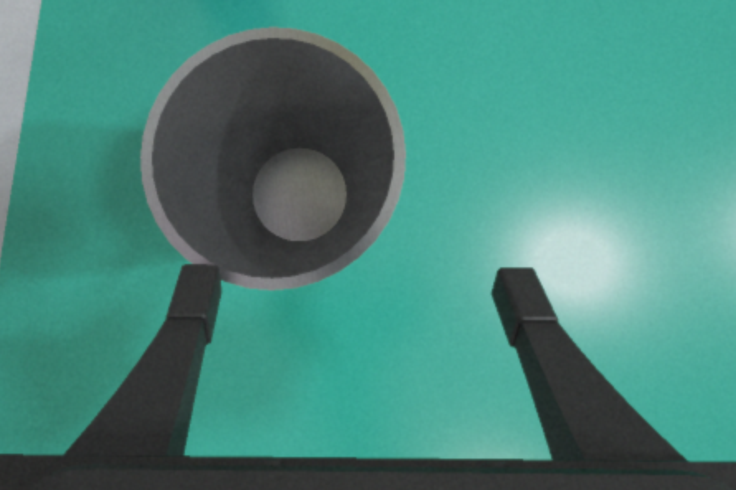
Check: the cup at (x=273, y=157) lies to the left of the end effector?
yes

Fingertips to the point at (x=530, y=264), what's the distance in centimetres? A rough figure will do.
14 cm

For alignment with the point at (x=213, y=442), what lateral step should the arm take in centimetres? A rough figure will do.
left 6 cm

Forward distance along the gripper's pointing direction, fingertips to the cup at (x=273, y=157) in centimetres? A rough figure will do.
12 cm

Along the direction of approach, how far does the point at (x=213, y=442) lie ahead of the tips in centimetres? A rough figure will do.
3 cm

